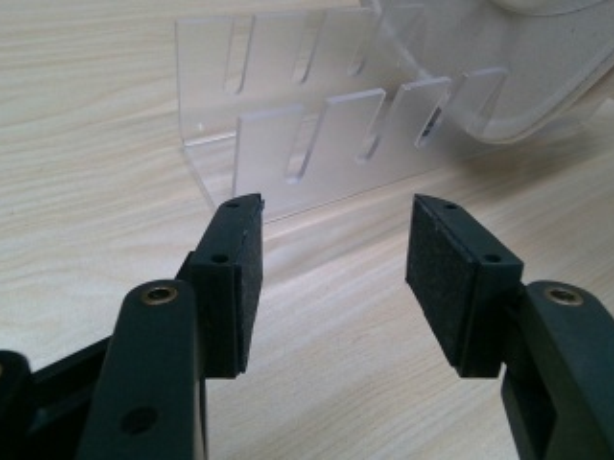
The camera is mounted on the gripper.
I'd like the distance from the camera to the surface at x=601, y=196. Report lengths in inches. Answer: Estimated at 10.6 inches.
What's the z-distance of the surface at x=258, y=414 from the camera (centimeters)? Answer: About 15.0 centimeters from the camera.
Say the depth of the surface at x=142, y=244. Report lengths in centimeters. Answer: The camera is 18.3 centimeters from the surface at x=142, y=244.
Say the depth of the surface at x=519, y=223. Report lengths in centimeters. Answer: I'd estimate 23.9 centimeters.
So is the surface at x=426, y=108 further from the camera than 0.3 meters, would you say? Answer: no
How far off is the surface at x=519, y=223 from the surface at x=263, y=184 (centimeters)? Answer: Close to 15.4 centimeters.
